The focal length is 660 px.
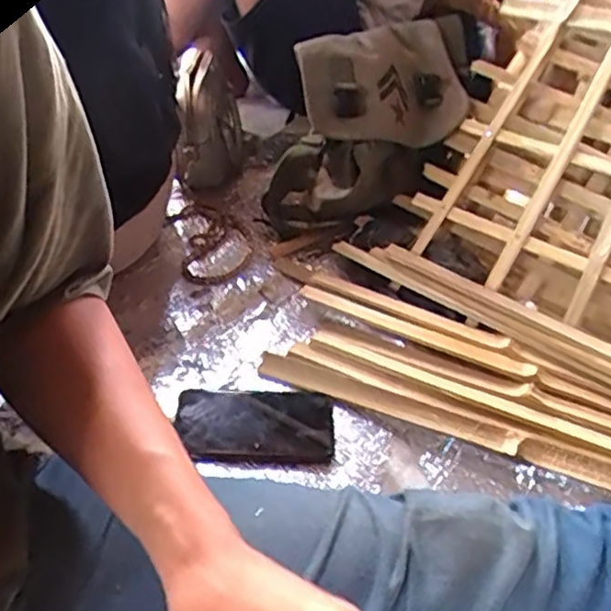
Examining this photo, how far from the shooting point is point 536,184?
2.771 feet

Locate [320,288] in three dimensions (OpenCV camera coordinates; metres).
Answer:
(0.018, -0.022, 0.827)

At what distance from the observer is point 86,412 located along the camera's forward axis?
0.388 metres

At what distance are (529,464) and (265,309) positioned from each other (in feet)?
1.119

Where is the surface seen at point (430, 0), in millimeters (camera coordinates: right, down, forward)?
(209, -510, 1105)

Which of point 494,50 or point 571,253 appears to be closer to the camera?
point 571,253

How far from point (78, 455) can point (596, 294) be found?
660 millimetres

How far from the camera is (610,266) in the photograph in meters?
0.796

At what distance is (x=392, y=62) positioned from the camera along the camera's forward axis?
88.8cm

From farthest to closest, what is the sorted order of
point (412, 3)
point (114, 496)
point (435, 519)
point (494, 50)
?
1. point (412, 3)
2. point (494, 50)
3. point (435, 519)
4. point (114, 496)

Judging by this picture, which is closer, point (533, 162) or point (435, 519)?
point (435, 519)

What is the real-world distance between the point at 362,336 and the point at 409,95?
0.339m

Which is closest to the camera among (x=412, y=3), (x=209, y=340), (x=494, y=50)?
(x=209, y=340)

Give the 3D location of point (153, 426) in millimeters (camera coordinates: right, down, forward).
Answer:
(-89, 71, 389)

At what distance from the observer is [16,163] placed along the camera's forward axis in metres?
0.281

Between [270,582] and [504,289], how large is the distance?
571 mm

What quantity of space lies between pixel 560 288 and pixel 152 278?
0.494m

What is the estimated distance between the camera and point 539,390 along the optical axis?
71.5cm

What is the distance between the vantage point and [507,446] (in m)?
0.651

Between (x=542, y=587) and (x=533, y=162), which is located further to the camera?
(x=533, y=162)

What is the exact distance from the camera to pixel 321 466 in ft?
2.123

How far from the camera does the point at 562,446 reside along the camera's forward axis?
655mm

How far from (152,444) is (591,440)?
49.2cm
